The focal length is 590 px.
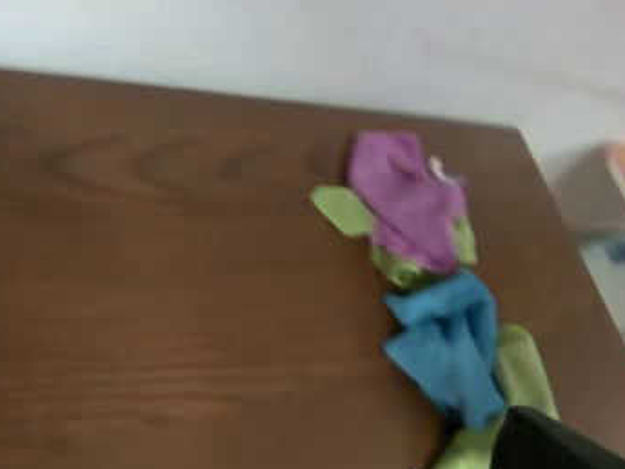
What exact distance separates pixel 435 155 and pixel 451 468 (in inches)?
18.42

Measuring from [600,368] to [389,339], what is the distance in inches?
16.88

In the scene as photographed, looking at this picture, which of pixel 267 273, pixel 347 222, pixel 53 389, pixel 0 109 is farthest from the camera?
pixel 347 222

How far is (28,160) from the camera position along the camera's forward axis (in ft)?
1.661

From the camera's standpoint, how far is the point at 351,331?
669 mm

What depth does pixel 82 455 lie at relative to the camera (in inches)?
17.11

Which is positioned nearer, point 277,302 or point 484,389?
point 277,302

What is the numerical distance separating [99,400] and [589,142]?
3.907 ft

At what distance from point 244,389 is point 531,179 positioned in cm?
73.9

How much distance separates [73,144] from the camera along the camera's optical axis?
21.43 inches

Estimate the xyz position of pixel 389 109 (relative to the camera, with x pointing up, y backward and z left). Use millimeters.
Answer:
(187, -911, -111)

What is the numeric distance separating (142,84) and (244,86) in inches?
5.62

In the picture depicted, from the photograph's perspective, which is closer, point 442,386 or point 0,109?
point 0,109

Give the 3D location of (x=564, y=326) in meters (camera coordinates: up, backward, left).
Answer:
(-0.136, -0.946, -0.366)

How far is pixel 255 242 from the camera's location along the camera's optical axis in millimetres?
636

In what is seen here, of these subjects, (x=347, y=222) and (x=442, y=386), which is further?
(x=347, y=222)

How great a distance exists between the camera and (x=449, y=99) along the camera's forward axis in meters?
0.941

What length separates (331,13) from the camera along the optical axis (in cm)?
66.7

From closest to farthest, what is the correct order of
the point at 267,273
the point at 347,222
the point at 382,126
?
the point at 267,273 → the point at 347,222 → the point at 382,126

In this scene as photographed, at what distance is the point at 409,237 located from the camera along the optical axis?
70.7 centimetres

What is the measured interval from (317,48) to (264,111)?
0.323 feet

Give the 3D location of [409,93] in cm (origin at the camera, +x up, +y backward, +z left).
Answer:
(20.5, -88.6, -13.6)

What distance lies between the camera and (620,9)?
877mm
